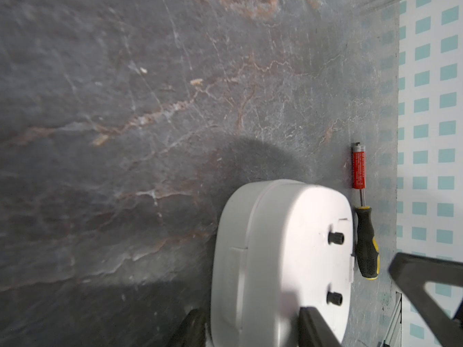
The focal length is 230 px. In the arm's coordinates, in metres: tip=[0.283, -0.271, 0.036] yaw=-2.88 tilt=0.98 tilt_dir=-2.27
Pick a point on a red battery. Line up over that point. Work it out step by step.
Red battery: at (358, 148)
Going straight down, the gripper lands at: (248, 323)
Error right in the image ≈ 0.214 m
Error up in the image ≈ 0.104 m
Image right, in the arm's axes = (cos(yaw), sin(yaw)) = (cos(-2.88), sin(-2.88)) = (-0.966, -0.259)
Image up, in the arm's axes = (-sin(yaw), cos(yaw)) = (0.259, -0.966)
Move = error right · image right + error up · image up = 0.214 · (-0.966, -0.259) + 0.104 · (0.259, -0.966) = (-0.180, -0.156) m
Target = tip + move = (0.283, -0.271) + (-0.180, -0.156) = (0.103, -0.427) m
Length of the move = √((-0.180)² + (-0.156)²) = 0.238 m
Lined up before moving (within 0.02 m)? 0.238 ≥ 0.02, so no
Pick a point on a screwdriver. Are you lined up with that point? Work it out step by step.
Screwdriver: at (366, 251)
Going straight down, the gripper lands at: (248, 323)
Error right in the image ≈ 0.233 m
Error up in the image ≈ -0.011 m (measured in the arm's xy plane; from this camera angle, the point appears above the landing spot)
Image right, in the arm's axes = (cos(yaw), sin(yaw)) = (cos(-2.88), sin(-2.88)) = (-0.966, -0.259)
Image up, in the arm's axes = (-sin(yaw), cos(yaw)) = (0.259, -0.966)
Move = error right · image right + error up · image up = 0.233 · (-0.966, -0.259) + (-0.011) · (0.259, -0.966) = (-0.228, -0.050) m
Target = tip + move = (0.283, -0.271) + (-0.228, -0.050) = (0.055, -0.321) m
Length of the move = √((-0.228)² + (-0.050)²) = 0.233 m
Lined up (within 0.02 m)? 0.233 ≥ 0.02, so no
